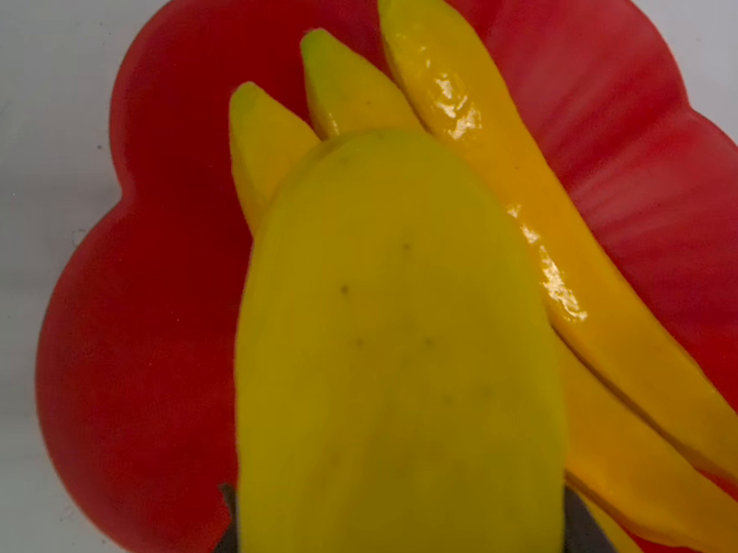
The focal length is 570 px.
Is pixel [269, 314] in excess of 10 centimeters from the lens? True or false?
false

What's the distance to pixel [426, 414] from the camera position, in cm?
7.1 centimeters

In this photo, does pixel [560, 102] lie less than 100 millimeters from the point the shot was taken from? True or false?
false

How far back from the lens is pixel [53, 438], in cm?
14.4 centimeters

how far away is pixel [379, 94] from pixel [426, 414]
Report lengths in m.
0.115 meters

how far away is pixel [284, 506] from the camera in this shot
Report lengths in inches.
2.8 inches

